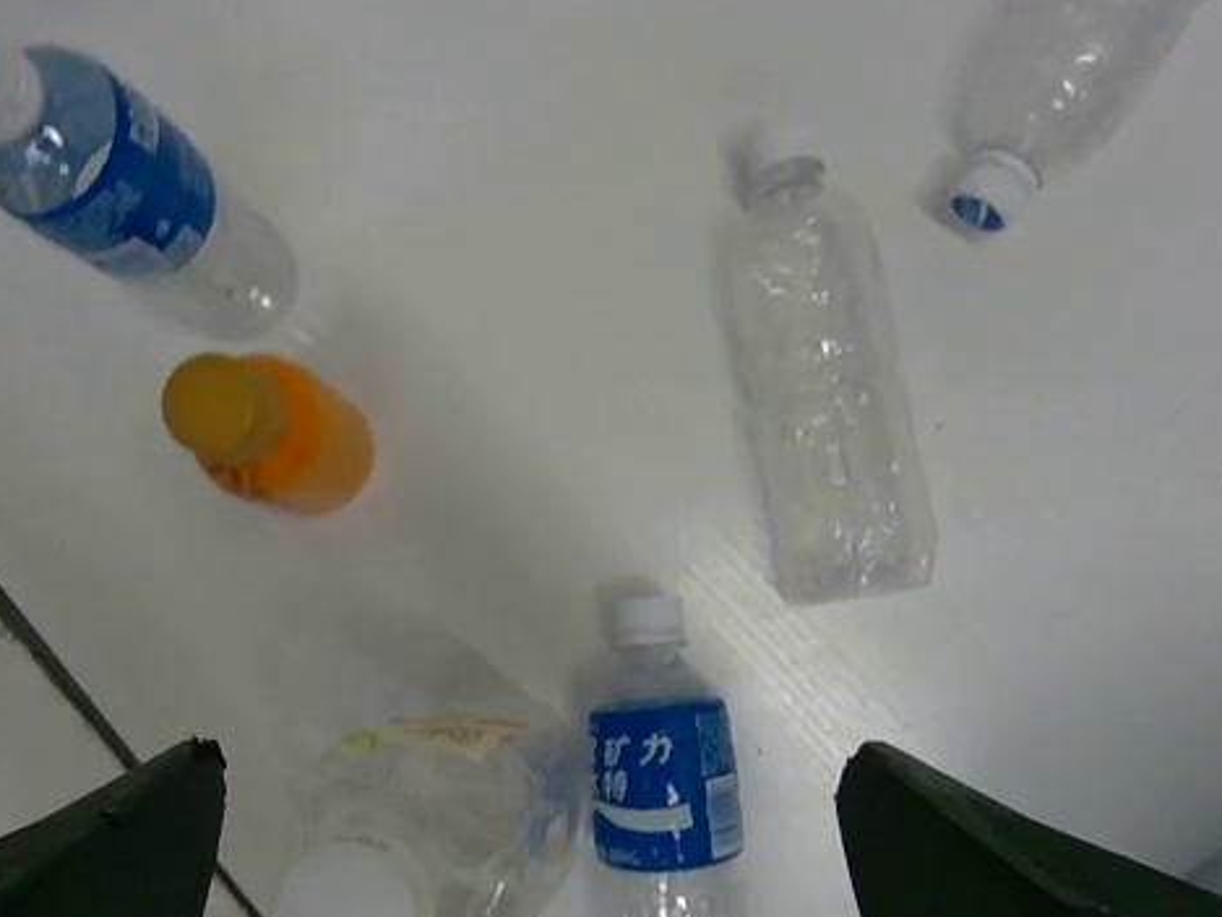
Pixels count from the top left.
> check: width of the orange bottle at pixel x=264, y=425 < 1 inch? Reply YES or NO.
NO
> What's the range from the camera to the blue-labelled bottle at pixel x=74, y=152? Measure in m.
about 0.339 meters
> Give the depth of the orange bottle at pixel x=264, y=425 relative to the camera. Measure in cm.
about 39.4 centimeters
